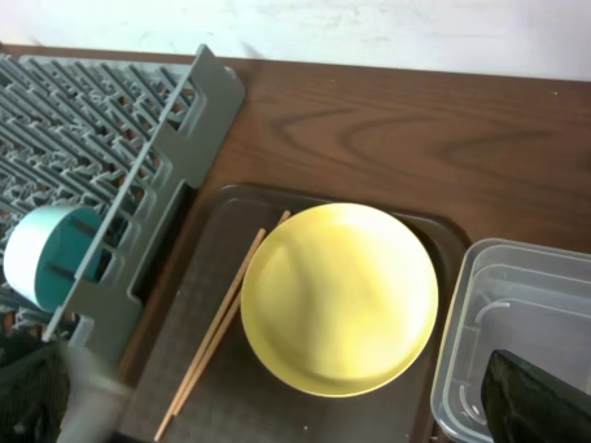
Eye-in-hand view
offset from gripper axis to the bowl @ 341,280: Right by 6.8 cm / down by 14.5 cm
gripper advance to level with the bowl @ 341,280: 28.5 cm
